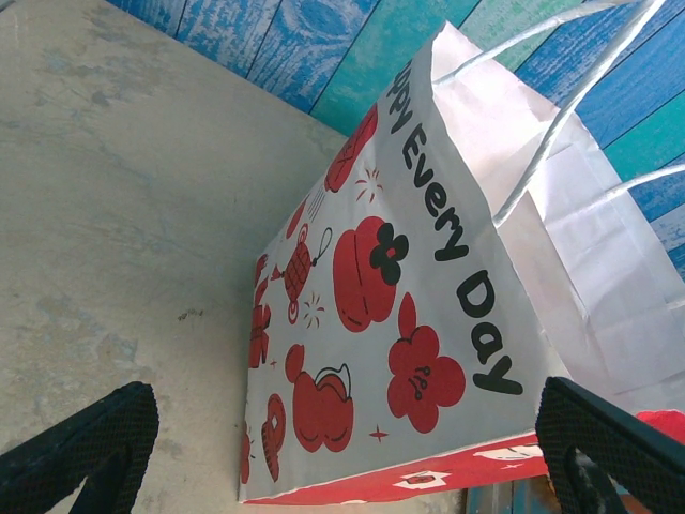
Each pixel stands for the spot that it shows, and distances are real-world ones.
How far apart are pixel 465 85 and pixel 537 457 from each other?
0.199 metres

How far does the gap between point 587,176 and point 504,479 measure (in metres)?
0.189

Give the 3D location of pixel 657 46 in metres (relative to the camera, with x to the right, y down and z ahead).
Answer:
(0.369, -0.248, 0.487)

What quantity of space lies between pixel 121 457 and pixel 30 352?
250 millimetres

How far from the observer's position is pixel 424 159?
170 millimetres

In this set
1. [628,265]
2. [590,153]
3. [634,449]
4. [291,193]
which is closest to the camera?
[634,449]

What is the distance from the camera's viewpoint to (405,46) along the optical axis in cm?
51.0

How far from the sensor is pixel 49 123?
14.18 inches

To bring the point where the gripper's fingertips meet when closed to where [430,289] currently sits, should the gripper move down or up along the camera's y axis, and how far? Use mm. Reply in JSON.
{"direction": "up", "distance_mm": 21}

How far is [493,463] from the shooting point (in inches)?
7.54

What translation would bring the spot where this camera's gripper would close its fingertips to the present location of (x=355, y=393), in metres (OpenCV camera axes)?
(0.005, 0.030, 0.098)

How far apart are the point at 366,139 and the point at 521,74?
1.337 feet

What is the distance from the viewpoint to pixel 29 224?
0.311 m

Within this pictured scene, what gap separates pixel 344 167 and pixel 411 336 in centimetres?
11.1

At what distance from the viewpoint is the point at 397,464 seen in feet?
0.547

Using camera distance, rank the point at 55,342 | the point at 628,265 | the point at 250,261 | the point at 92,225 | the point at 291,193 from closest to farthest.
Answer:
the point at 628,265
the point at 55,342
the point at 92,225
the point at 250,261
the point at 291,193

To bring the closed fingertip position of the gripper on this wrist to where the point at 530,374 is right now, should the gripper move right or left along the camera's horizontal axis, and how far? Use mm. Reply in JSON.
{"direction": "right", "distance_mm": 55}

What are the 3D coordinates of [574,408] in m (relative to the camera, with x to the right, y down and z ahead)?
(0.045, 0.029, 0.080)

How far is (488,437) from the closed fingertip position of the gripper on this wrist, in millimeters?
65

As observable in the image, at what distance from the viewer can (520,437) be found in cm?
12.7

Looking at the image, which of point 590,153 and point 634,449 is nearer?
point 634,449

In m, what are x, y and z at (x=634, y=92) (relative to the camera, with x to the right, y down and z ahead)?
(0.372, -0.211, 0.530)

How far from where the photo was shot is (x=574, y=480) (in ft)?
0.268

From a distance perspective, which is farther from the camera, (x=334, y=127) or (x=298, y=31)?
(x=334, y=127)

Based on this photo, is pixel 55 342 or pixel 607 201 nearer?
pixel 607 201

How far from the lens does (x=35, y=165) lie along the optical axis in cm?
33.5

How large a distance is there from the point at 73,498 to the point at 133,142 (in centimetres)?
29.6
